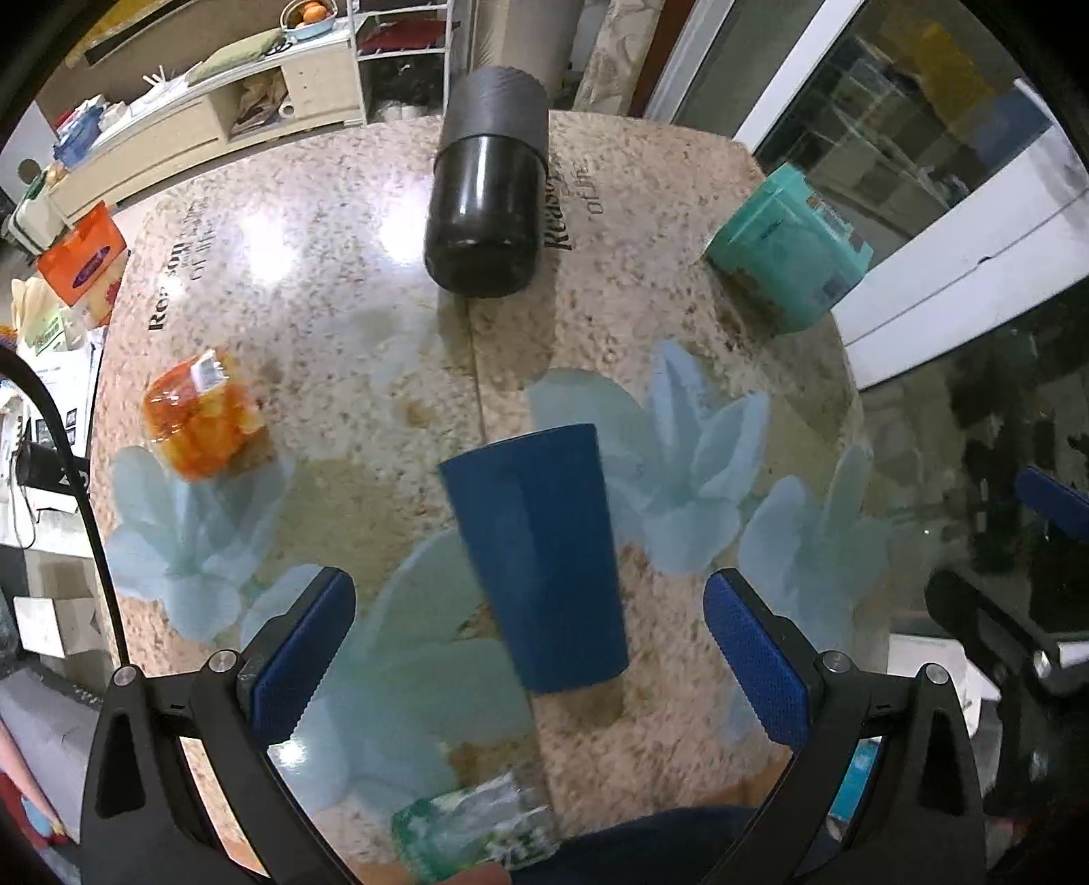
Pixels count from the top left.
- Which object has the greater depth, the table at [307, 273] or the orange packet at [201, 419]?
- The table
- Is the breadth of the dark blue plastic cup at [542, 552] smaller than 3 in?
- Yes
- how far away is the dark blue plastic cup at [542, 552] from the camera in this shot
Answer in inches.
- 7 in
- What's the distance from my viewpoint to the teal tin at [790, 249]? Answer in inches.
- 8 in
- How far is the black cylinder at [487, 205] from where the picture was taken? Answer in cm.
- 19 cm
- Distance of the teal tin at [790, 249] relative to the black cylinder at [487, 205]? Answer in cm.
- 19 cm
